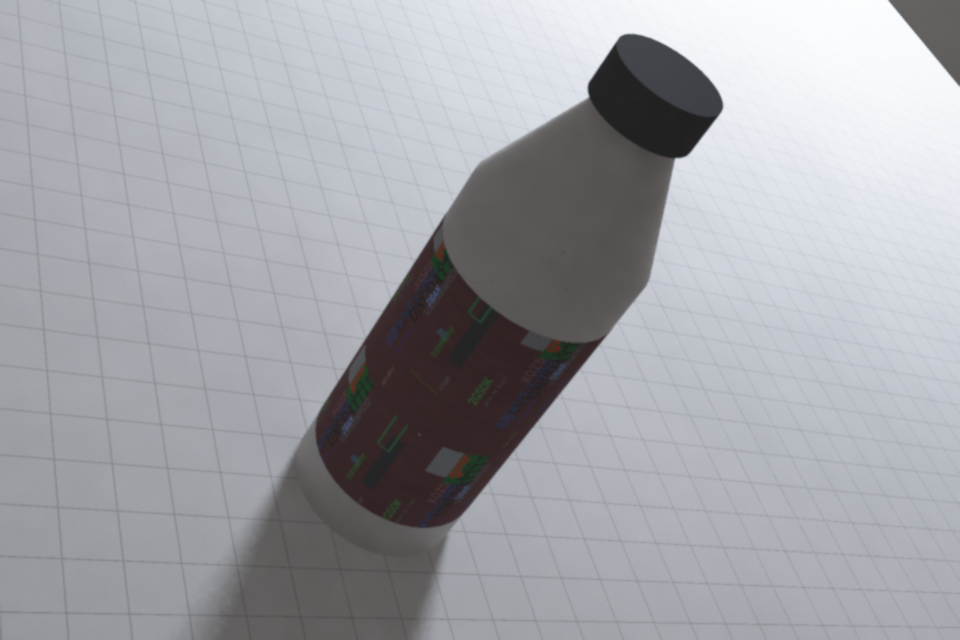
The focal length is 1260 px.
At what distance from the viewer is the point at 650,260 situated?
12.58 inches

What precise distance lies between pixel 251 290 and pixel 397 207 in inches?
3.75

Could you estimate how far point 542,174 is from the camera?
303mm

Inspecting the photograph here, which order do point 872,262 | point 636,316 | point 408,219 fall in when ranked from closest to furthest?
1. point 408,219
2. point 636,316
3. point 872,262

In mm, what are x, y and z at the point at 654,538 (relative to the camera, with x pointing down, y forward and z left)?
(76, 438, -60)

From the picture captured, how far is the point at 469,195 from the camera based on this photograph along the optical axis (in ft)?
1.038

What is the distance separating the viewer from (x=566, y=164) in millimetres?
301

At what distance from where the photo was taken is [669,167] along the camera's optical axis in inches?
12.03

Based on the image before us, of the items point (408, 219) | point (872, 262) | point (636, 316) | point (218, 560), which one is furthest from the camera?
point (872, 262)

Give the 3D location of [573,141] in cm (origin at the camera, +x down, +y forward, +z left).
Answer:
(-4.3, 30.1, -2.2)

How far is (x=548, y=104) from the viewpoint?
0.630 m

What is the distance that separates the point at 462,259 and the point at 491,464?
0.223 ft

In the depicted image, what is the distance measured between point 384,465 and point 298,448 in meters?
0.044

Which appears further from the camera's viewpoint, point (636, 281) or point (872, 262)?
point (872, 262)

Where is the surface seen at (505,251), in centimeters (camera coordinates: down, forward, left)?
(-1.7, 30.6, -0.6)

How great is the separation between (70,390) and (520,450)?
154 mm

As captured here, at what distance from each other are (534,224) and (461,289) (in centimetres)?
2.7

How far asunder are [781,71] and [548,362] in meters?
0.566

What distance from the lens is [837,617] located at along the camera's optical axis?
0.458 meters

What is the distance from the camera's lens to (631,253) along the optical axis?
1.014 feet

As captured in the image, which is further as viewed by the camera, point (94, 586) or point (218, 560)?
point (218, 560)

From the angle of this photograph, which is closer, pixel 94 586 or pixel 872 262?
pixel 94 586

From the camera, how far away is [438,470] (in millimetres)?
348
